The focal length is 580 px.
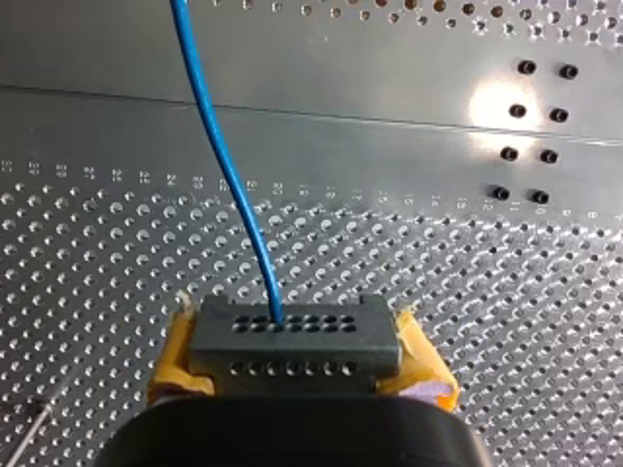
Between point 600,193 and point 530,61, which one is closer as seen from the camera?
point 530,61

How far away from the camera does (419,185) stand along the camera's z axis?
0.444 m

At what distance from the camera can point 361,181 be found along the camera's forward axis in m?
0.441

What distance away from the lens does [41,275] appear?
1.482ft

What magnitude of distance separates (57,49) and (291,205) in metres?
0.196

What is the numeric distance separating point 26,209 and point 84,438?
0.203m

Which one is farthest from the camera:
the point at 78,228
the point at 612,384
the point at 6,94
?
the point at 612,384

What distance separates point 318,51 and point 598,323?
311mm

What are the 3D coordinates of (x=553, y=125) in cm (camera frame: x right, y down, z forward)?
(17.5, -7.8, 43.7)

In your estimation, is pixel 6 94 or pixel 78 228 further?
pixel 78 228

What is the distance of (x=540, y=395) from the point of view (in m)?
0.502

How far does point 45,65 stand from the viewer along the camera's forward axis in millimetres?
406

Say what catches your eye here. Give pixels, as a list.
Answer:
- single blue cable (224,164)
- dark rectangular connector (294,327)

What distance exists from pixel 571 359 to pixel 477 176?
0.179 metres

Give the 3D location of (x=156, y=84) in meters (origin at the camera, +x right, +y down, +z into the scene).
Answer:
(-0.109, -0.105, 0.414)

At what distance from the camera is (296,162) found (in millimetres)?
434

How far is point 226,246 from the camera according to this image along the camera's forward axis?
0.449 m

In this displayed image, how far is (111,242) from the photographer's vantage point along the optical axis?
443 mm
